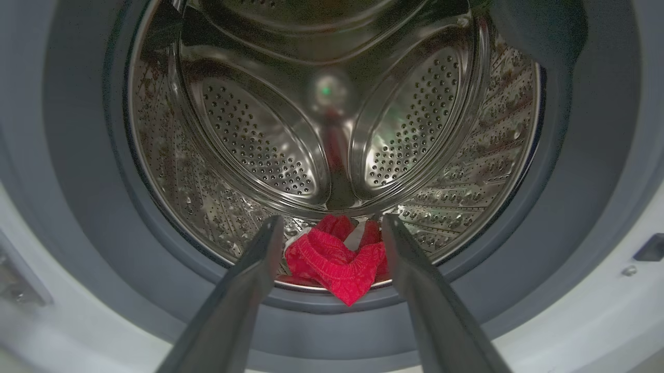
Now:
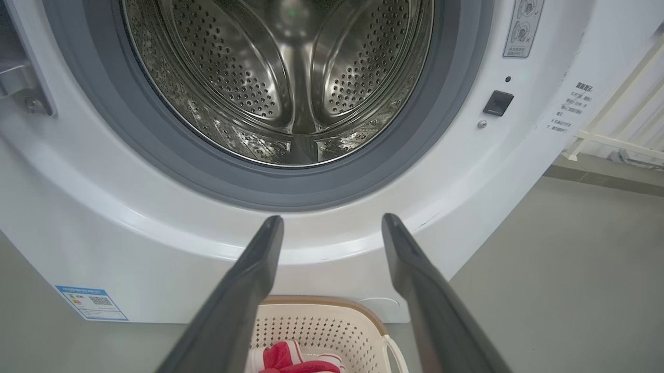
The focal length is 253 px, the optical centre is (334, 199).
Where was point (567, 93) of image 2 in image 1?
out of view
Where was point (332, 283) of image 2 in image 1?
out of view
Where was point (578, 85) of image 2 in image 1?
out of view
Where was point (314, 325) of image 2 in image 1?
out of view
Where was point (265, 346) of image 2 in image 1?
out of view
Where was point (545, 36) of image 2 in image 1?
out of view
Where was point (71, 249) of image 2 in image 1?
out of view
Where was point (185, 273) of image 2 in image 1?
out of view
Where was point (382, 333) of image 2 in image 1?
out of view
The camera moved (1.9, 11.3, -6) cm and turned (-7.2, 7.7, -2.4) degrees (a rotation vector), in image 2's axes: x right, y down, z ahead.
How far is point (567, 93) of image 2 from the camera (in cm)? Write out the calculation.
Same point in image 1: out of view, so can't triangulate
Depth ≈ 23.2 cm
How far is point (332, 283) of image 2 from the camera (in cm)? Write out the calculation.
Same point in image 1: out of view, so can't triangulate
Depth ≈ 39.9 cm
